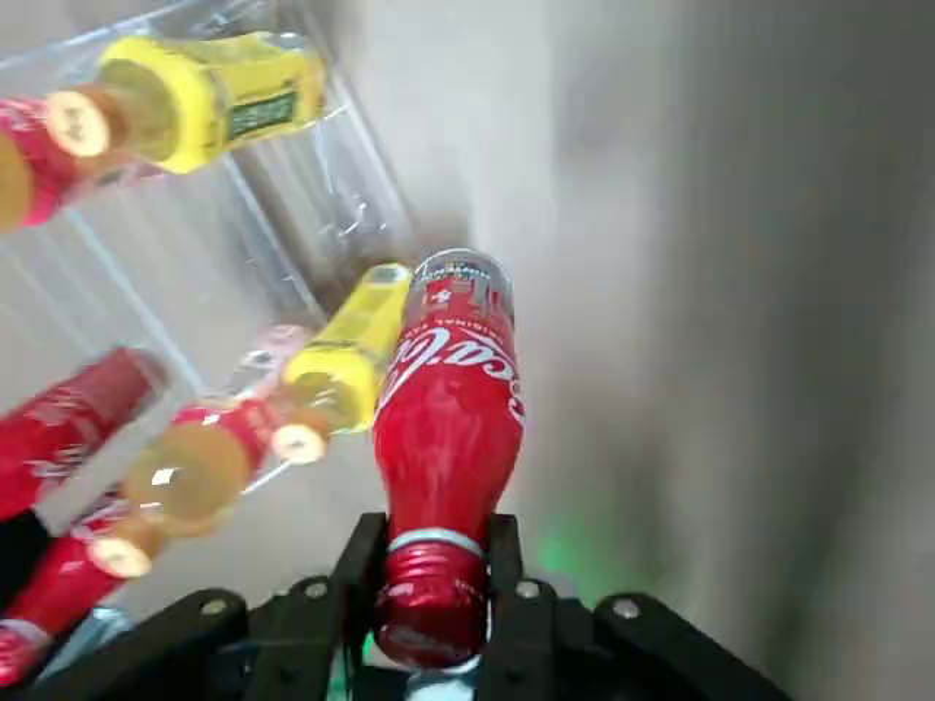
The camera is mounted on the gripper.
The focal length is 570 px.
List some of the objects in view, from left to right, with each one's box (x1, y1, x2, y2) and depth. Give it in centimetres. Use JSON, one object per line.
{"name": "clear plastic container", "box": [0, 0, 408, 530], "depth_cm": 55.4}
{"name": "yellow label bottle", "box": [48, 32, 326, 172], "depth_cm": 28.8}
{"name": "amber bottle with red label", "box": [91, 324, 311, 577], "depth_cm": 33.0}
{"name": "yellow label bottle", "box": [272, 264, 412, 463], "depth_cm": 35.7}

